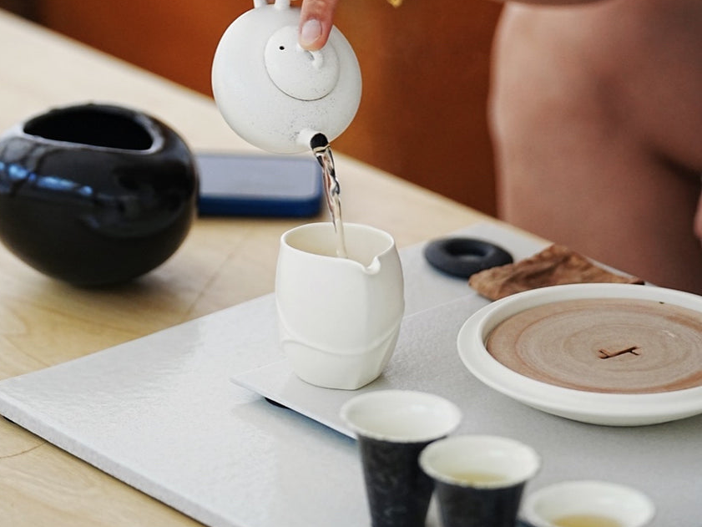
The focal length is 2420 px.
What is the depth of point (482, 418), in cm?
125.9
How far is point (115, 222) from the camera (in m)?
1.418
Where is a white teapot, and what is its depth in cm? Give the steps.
Location: (282, 78)
Edge pixels: (232, 23), (335, 136)
Apparent size = sqrt((335 - 232)^2 + (136 - 23)^2) = 153 px
Physical size ≈ 8.3 cm
Distance from the camera = focal length * physical size / apparent size = 2420 * 8.3 / 153 = 131.3 cm
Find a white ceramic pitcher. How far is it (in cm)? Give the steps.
Location: (339, 303)
Edge pixels: (330, 224), (342, 387)
Apparent size = sqrt((342 - 330)^2 + (387 - 224)^2) = 163 px
Physical size ≈ 8.7 cm
Distance from the camera = focal length * physical size / apparent size = 2420 * 8.7 / 163 = 129.2 cm
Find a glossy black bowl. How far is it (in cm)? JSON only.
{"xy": [90, 193], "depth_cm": 141.1}
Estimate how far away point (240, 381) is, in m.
1.307
